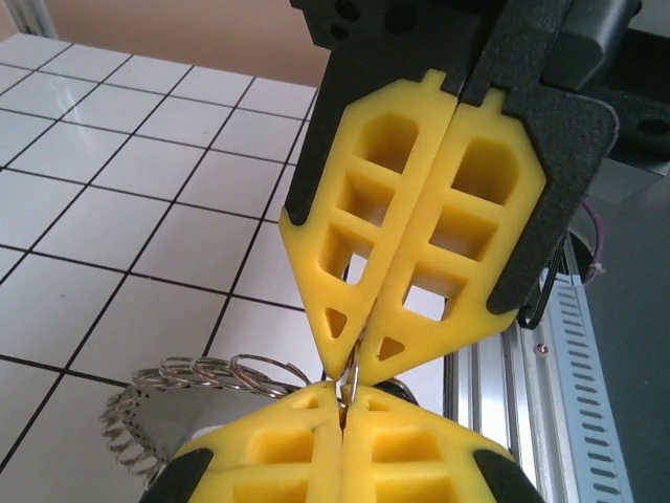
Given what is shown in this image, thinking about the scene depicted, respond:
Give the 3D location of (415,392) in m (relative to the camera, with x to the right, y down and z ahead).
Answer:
(0.066, 0.112, 0.334)

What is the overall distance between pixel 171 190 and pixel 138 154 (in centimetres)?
8.0

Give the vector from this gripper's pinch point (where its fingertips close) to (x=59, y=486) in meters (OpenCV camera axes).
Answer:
(-0.183, 0.120, 0.179)

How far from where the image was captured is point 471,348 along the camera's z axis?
366 mm

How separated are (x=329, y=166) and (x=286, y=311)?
0.300m

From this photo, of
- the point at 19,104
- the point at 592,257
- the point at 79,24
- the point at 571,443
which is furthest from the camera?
the point at 79,24

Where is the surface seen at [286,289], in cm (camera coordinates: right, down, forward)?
(-4.4, 3.4, 38.9)

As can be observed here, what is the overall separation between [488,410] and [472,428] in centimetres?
2.2

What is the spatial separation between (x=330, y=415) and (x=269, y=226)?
37.5cm

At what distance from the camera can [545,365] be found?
36.1cm

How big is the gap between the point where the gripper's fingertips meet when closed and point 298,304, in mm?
288

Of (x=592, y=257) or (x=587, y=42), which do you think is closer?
(x=587, y=42)

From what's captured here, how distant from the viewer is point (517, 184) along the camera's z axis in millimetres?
75

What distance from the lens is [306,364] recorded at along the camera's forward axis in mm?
343

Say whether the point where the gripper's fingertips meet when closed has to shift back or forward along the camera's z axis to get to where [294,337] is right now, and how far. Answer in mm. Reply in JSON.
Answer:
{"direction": "forward", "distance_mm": 264}

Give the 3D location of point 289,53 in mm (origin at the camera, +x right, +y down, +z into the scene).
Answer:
(-70, -322, 665)

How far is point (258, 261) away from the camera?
0.408m

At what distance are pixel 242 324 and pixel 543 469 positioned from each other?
26.2cm

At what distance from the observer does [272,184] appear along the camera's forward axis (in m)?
0.481

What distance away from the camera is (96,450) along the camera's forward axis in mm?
288

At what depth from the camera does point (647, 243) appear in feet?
1.545

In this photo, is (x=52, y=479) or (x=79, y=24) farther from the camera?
(x=79, y=24)

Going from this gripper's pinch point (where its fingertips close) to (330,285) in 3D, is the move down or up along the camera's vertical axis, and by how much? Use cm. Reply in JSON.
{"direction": "up", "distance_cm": 2.7}

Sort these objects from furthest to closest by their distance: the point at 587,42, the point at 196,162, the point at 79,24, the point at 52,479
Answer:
the point at 79,24
the point at 196,162
the point at 52,479
the point at 587,42

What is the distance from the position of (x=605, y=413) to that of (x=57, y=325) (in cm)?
46.3

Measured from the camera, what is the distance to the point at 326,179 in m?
0.086
